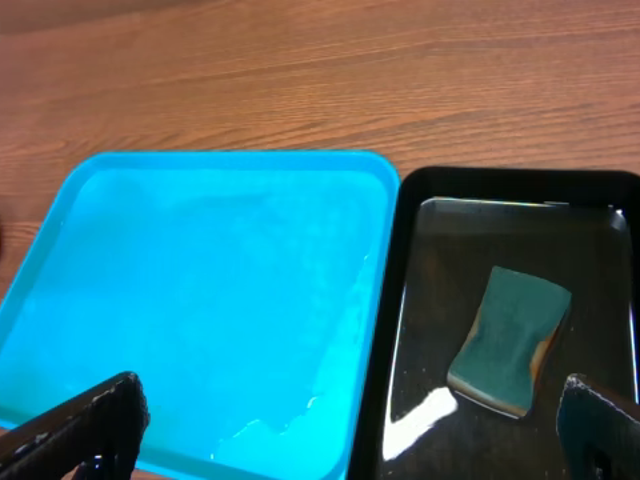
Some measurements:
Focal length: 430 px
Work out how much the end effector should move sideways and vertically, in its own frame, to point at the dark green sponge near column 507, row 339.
The gripper should go 11 cm right and 11 cm down.

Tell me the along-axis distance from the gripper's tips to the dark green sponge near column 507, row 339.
Around 17 cm to go.

